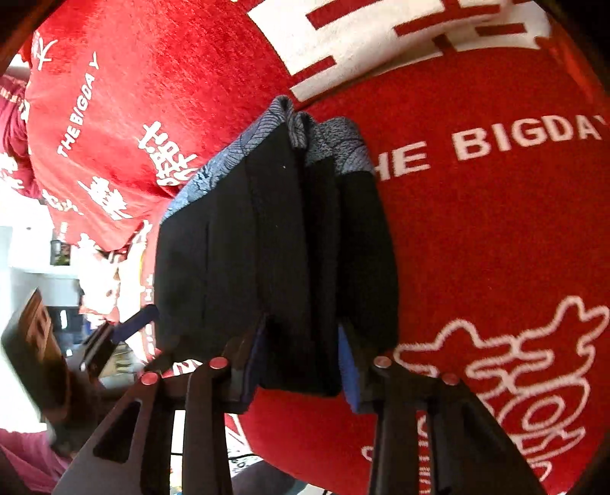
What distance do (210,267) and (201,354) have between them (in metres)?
0.076

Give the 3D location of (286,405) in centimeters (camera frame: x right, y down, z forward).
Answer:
(-1.6, 14.9, 20.6)

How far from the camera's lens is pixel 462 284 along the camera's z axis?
12.0cm

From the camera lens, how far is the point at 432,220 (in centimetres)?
13.8

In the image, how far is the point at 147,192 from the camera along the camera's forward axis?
39.8 cm

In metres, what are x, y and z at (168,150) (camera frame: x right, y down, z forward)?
(-0.207, -0.170, 0.295)

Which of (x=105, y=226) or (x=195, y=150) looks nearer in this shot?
(x=195, y=150)

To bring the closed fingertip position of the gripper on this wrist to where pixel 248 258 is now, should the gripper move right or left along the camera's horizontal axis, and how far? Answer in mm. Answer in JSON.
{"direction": "left", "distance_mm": 35}

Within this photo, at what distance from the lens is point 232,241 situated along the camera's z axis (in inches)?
6.22

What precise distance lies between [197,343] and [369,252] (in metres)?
0.157

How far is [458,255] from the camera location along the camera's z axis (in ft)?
0.406

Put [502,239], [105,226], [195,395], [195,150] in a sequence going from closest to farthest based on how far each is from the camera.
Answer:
[195,395], [502,239], [195,150], [105,226]

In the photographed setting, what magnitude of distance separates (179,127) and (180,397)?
320mm

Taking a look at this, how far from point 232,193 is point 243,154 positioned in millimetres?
32

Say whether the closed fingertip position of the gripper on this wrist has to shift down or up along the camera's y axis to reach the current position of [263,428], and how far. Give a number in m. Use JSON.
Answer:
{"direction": "down", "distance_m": 0.163}

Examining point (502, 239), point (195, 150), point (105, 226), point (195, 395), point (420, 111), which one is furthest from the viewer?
point (105, 226)

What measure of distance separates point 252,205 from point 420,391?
5.46 inches

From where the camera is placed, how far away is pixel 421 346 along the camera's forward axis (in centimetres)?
13.2

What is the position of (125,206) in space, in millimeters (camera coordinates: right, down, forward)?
(-447, -133, 465)

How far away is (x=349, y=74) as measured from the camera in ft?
0.547

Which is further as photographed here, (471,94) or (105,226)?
(105,226)

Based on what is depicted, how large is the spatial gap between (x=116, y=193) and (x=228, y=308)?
1.641ft

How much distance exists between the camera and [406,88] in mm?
155

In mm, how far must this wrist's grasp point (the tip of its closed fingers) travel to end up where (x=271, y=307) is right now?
22

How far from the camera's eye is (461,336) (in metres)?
0.116

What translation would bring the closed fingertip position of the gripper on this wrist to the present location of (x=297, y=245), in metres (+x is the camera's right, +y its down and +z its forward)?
(-0.003, -0.045, 0.003)

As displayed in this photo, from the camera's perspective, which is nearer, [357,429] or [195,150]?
[357,429]
